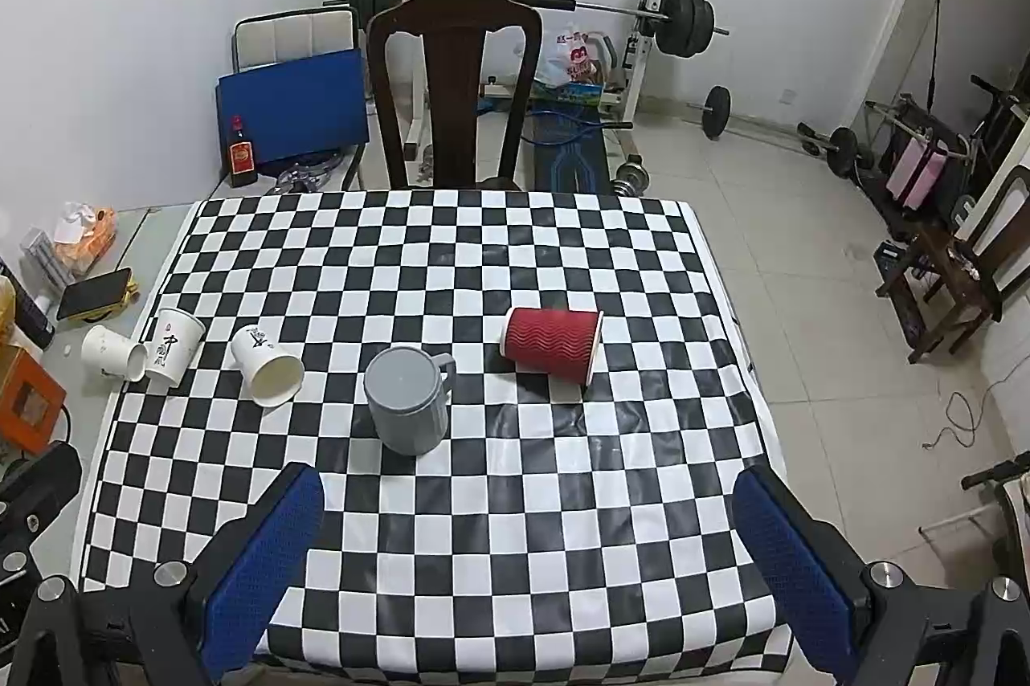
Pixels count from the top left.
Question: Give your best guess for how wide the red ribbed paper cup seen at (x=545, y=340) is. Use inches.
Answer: Close to 2.8 inches.

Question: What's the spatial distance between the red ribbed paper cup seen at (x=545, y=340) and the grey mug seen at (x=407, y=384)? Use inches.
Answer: 6.6 inches or so.

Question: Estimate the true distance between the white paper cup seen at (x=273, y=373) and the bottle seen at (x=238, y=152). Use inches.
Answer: The distance is about 39.1 inches.

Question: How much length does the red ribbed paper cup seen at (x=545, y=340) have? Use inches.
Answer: It's 4.2 inches long.

